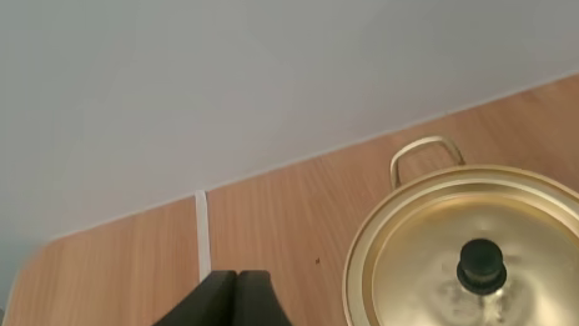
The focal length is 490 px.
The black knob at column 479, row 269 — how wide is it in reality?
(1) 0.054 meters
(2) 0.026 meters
(2) 0.026 meters
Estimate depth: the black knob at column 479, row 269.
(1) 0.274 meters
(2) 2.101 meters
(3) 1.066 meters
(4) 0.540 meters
(1) 0.274 meters
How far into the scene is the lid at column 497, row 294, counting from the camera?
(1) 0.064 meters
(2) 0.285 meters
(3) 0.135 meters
(2) 0.285 meters
